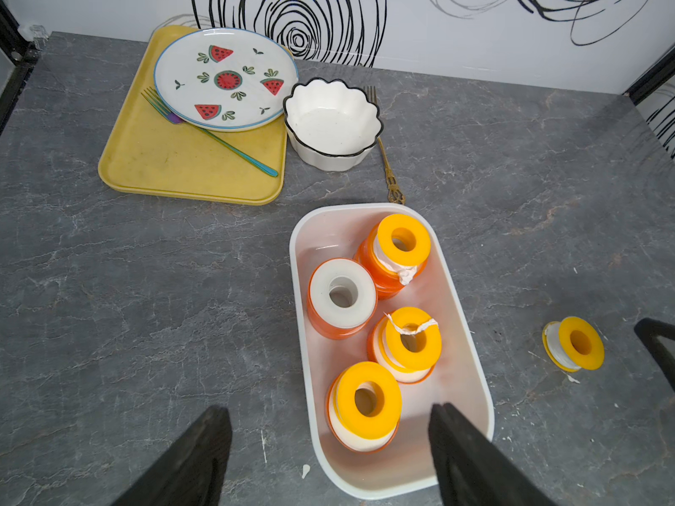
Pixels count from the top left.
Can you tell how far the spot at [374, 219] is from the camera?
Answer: 33.6 cm
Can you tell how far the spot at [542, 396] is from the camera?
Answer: 33.6 cm
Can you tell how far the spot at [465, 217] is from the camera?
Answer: 42.5 cm
